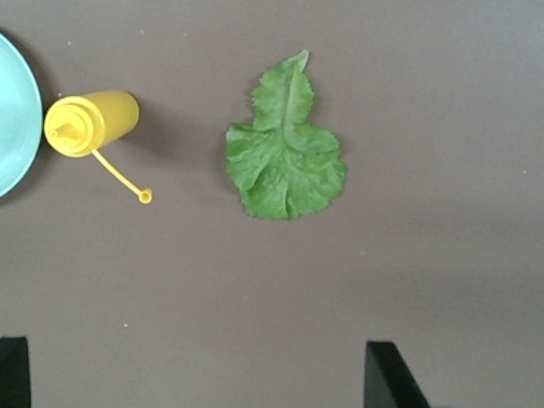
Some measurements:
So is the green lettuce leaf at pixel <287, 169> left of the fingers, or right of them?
right

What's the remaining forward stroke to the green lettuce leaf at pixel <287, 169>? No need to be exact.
41 centimetres

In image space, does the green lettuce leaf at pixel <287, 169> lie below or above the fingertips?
above

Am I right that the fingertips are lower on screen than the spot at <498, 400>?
no

